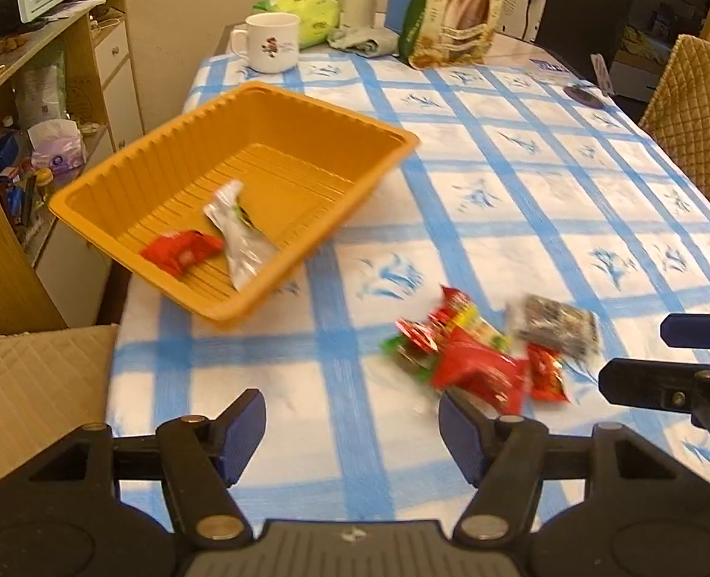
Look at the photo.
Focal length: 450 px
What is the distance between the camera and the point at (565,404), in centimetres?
The camera is 31.0 centimetres from the point at (565,404).
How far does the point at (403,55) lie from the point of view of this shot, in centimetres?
It's roughly 70.4 centimetres from the lens.
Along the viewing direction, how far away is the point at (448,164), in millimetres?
Somewhere near 504 millimetres.
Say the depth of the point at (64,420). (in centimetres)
Depth: 56.6 centimetres.
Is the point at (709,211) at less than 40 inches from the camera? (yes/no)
Yes.
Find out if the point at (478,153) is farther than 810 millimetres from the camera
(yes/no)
No.
